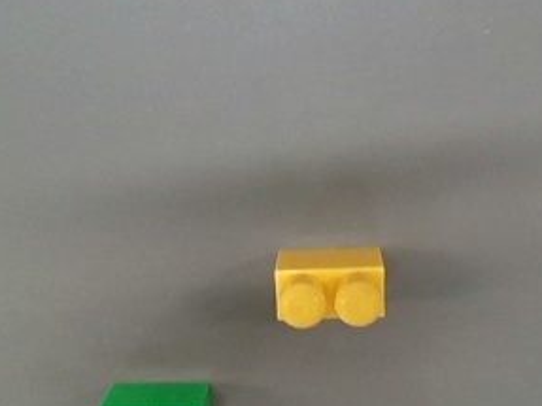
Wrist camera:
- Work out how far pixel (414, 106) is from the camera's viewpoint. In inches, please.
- 17 in
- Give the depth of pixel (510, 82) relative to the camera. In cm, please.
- 41 cm
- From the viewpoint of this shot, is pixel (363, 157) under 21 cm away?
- no
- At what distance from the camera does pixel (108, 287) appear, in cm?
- 46 cm
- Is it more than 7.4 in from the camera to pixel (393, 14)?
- yes
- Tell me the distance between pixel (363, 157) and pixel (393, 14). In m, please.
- 0.08 m
